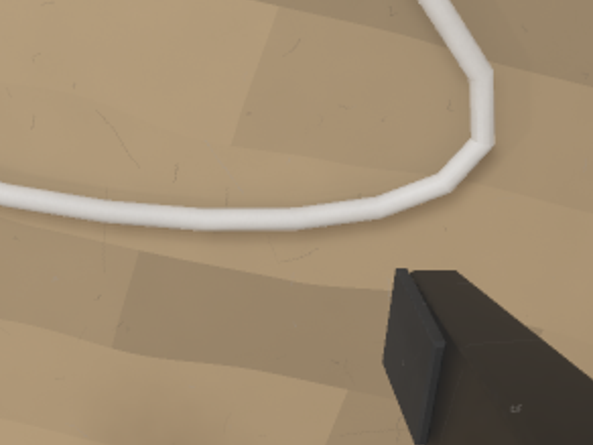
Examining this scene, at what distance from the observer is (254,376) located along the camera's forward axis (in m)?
0.237

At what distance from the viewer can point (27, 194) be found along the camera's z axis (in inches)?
7.62

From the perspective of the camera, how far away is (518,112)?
0.683ft

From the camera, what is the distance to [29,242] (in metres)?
0.206

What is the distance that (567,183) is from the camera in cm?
22.0
